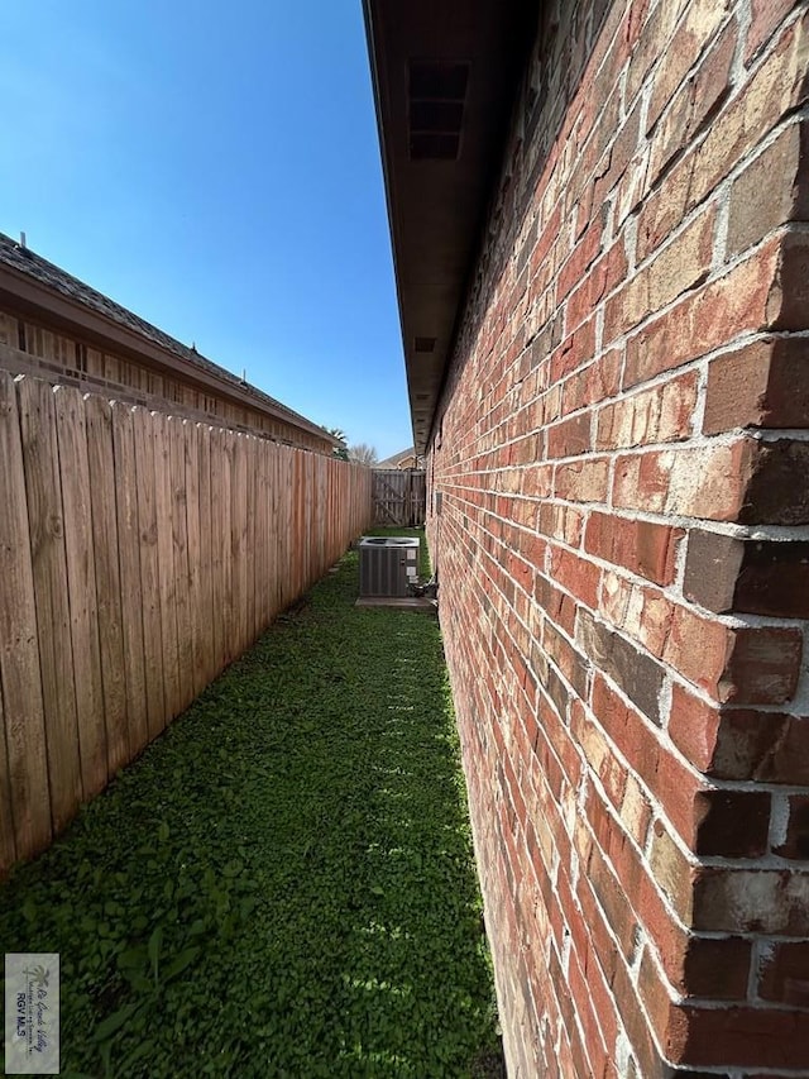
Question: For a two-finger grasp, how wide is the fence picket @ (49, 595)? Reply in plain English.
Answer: The fence picket @ (49, 595): about 0.4 ft.

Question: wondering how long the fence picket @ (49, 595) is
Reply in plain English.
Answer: around 5.9 ft

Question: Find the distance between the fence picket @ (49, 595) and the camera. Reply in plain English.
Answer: Its depth is about 7.6 ft.

